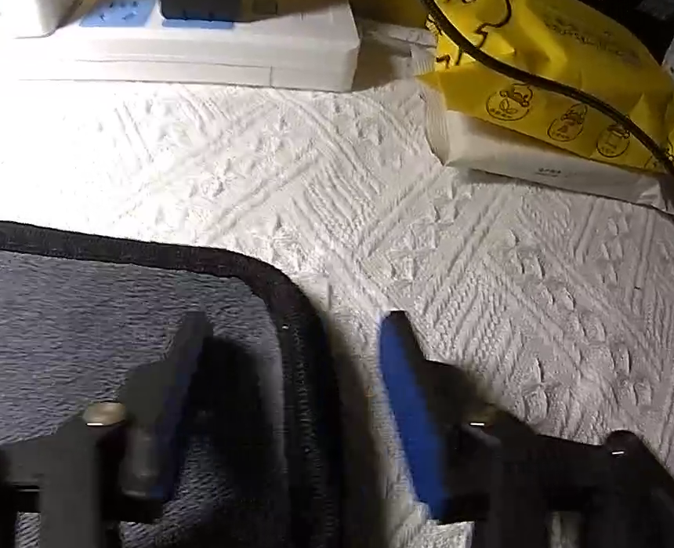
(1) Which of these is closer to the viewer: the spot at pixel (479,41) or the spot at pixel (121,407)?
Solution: spot at pixel (121,407)
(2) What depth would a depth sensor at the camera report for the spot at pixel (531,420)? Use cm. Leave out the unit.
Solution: 14.2
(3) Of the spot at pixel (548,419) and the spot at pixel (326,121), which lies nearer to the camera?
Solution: spot at pixel (548,419)
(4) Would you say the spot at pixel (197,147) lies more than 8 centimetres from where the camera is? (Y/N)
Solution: Y
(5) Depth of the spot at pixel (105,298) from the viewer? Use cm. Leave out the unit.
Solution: 13.4
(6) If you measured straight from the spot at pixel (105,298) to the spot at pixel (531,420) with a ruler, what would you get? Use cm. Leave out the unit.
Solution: 13.7
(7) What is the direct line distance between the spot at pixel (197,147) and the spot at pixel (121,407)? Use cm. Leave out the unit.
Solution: 12.8
